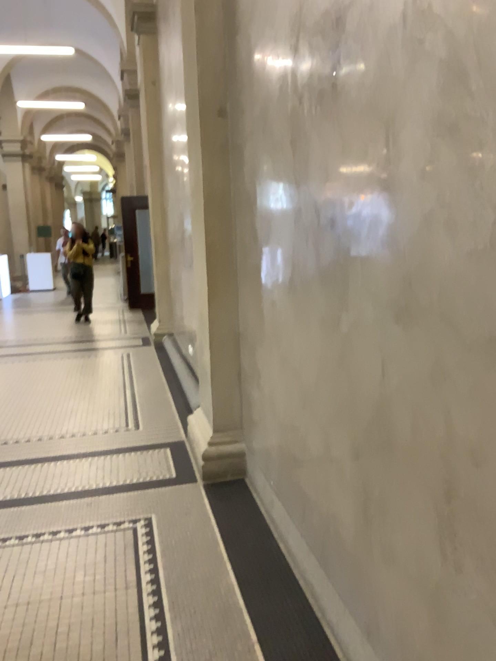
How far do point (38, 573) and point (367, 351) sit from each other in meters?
1.89

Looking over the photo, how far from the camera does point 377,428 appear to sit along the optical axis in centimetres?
158

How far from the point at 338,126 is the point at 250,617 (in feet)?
6.05

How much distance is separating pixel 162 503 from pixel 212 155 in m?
2.03

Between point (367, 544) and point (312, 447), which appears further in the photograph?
point (312, 447)

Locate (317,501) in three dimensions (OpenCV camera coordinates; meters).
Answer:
(0.26, 0.66, 2.13)

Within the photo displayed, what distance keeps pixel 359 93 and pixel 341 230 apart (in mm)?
399

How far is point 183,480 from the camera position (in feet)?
11.2

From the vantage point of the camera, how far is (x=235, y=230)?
10.3ft

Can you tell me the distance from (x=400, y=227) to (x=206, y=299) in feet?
7.01

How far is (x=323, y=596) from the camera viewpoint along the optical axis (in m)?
2.13

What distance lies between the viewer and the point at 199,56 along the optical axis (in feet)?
10.7

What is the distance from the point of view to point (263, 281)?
266 centimetres

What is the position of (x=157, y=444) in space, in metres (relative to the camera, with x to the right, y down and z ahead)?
(-0.66, 0.83, 3.99)

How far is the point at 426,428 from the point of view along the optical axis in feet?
4.32

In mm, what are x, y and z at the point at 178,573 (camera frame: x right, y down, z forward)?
(-317, 1097, 2488)

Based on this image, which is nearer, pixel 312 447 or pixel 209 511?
pixel 312 447

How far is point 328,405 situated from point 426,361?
0.70 m

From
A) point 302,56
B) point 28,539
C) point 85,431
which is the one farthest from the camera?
point 85,431

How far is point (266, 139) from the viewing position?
244 centimetres

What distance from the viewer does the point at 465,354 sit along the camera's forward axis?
1146mm

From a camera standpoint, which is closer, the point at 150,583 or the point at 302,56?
the point at 302,56

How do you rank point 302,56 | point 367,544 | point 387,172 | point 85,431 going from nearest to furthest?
point 387,172
point 367,544
point 302,56
point 85,431
